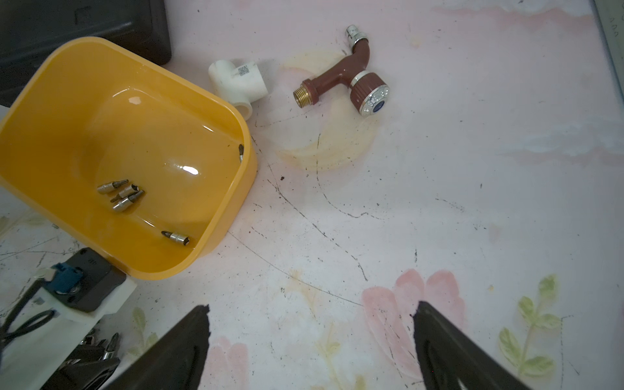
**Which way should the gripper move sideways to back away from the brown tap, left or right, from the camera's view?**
Left.

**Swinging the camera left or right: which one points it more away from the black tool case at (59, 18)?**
Right.

